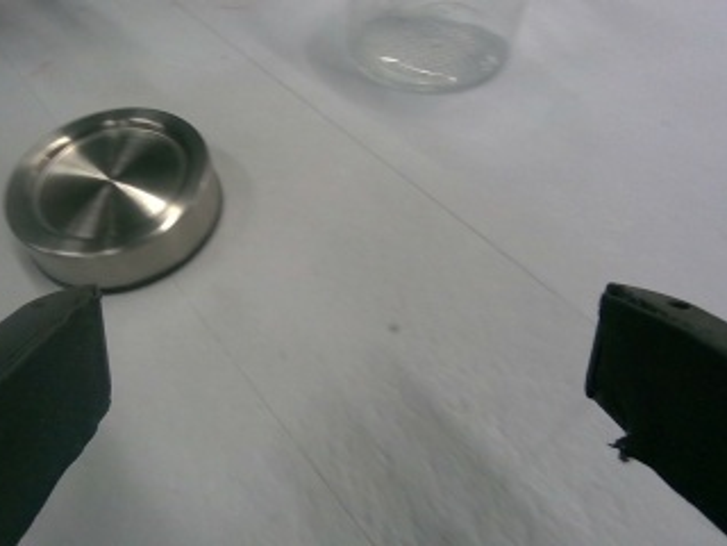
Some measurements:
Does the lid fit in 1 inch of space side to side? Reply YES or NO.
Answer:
NO.
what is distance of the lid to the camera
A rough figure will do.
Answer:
7 inches.
